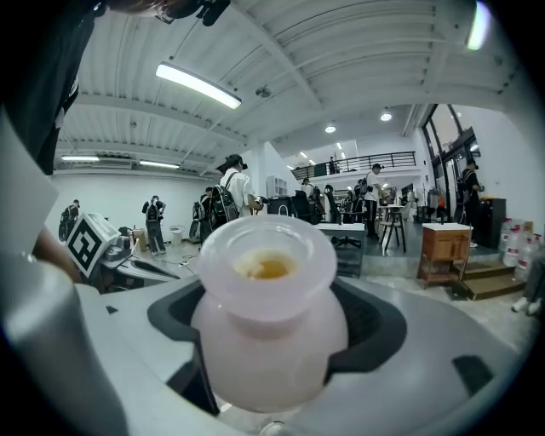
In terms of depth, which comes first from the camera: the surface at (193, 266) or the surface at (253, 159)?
The surface at (193, 266)

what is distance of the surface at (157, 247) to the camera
2.89 m

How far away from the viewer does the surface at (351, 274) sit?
1.67 m

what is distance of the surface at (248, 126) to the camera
2.47 m

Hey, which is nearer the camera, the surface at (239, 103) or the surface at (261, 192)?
The surface at (239, 103)

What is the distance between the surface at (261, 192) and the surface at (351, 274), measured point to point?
2.32 m

